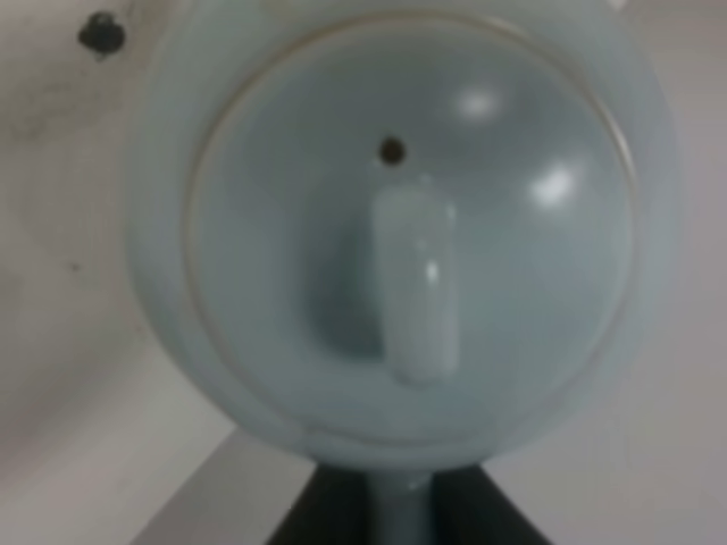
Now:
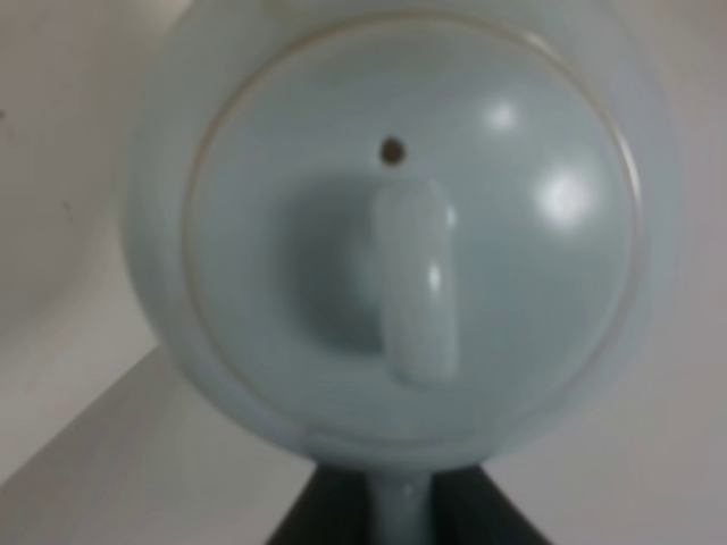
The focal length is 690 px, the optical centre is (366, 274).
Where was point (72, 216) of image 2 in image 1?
[145, 332]
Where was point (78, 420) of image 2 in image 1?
[166, 504]
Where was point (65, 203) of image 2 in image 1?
[138, 323]
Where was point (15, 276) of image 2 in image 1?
[99, 391]
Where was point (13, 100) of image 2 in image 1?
[86, 250]
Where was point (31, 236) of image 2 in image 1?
[110, 356]
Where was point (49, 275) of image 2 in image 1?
[129, 385]
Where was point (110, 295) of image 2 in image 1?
[185, 392]
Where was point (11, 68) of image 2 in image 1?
[82, 225]
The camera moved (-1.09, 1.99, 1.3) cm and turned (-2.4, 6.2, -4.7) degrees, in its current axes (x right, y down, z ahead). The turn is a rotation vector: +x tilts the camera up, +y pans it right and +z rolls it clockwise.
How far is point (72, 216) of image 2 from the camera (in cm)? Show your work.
Same point in image 1: (145, 332)
Lens distortion: small
Corrected for the turn = (145, 332) rotated by (2.4, -6.2, 4.7) degrees = (57, 283)
Parallax in y = 283 − 216 = 67 px
Pixels from centre = 283 − 274 = 9 px
Depth = (focal length × move down − pixels from centre × move ahead) ÷ parallax = (690 × 1.99 − 9 × 1.3) ÷ 67 = (1373.1 − 11.7) ÷ 67 = 1361.4 ÷ 67 = 20.3 cm
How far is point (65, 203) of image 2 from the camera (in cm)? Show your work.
Same point in image 1: (138, 323)
Lens distortion: small
Corrected for the turn = (138, 323) rotated by (2.4, -6.2, 4.7) degrees = (50, 273)
Parallax in y = 273 − 203 = 70 px
Pixels from centre = 273 − 274 = -1 px
Depth = (focal length × move down − pixels from centre × move ahead) ÷ parallax = (690 × 1.99 − (-1) × 1.3) ÷ 70 = (1373.1 − (-1.3)) ÷ 70 = 1374.4 ÷ 70 = 19.6 cm
